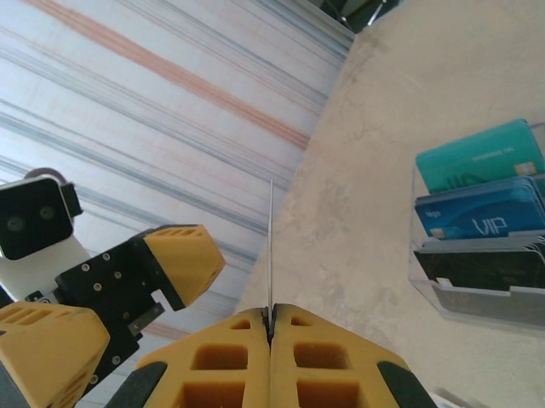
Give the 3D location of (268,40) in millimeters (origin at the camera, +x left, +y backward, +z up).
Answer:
(4, -731, 354)

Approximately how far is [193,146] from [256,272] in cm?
29.9

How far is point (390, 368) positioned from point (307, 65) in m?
0.784

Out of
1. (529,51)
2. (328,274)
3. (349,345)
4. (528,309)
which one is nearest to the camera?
(349,345)

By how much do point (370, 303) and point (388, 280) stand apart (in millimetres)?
34

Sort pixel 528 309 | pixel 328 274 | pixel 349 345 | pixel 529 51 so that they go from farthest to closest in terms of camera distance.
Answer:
pixel 328 274 → pixel 529 51 → pixel 528 309 → pixel 349 345

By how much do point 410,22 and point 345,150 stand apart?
22.7 centimetres

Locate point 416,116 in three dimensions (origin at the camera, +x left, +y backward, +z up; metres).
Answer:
(-0.185, -0.422, 0.108)

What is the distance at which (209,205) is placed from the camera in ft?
2.439

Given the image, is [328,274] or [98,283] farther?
[328,274]

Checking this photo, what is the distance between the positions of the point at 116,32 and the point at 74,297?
2.018 ft

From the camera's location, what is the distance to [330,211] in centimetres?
52.3

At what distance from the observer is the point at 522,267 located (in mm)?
196

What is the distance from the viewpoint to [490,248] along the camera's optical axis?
212mm

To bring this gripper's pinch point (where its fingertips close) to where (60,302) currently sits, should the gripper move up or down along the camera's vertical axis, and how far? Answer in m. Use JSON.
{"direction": "down", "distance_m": 0.029}

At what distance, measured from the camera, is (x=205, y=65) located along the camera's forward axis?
702 mm

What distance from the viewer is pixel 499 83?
1.067 feet

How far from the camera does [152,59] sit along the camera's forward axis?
2.205 feet

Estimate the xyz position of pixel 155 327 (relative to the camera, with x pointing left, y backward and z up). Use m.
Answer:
(0.257, -0.746, -0.281)

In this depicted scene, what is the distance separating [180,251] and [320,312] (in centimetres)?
27.4

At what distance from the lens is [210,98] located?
715mm

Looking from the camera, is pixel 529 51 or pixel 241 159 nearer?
pixel 529 51

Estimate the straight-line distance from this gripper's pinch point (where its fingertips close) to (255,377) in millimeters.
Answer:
36

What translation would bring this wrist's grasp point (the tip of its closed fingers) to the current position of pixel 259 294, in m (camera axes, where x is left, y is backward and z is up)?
(0.022, -0.549, -0.144)

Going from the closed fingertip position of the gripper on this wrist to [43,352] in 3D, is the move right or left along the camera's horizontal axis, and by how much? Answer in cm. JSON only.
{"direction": "left", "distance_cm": 9.0}

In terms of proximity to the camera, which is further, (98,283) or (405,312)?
(405,312)

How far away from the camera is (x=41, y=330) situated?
132 mm
